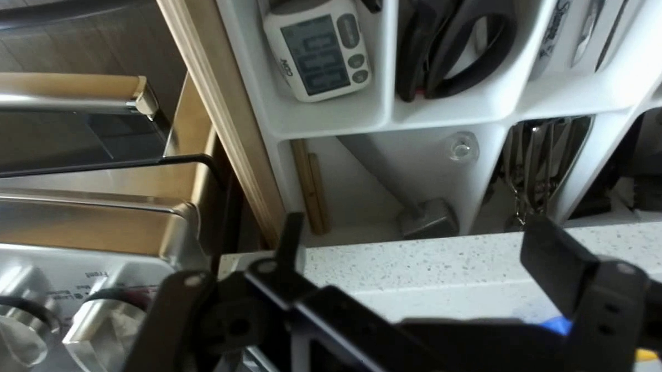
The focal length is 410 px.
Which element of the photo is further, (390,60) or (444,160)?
(444,160)

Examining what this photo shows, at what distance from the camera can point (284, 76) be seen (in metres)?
0.303

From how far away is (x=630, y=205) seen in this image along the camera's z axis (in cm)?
41.9

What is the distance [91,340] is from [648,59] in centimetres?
40.7

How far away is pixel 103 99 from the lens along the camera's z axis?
0.309 meters

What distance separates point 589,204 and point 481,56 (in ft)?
0.744

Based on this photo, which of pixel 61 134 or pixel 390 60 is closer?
pixel 390 60

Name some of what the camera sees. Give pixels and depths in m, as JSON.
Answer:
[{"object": "white timer", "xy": [317, 46], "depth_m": 0.282}, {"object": "mallet", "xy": [429, 220], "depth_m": 0.455}]

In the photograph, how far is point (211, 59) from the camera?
22.3 cm

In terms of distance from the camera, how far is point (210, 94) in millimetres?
230

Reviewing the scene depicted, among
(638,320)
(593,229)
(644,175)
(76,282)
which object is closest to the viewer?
(638,320)

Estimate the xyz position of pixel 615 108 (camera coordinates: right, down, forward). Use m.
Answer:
(0.217, -0.059, 0.308)

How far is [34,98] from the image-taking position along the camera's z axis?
0.304 metres

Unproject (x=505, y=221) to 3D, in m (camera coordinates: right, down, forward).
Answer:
(0.197, 0.040, 0.456)

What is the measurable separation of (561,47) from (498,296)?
7.58 inches

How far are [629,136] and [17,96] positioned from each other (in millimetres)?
498

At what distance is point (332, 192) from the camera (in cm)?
44.8

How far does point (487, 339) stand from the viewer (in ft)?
0.295
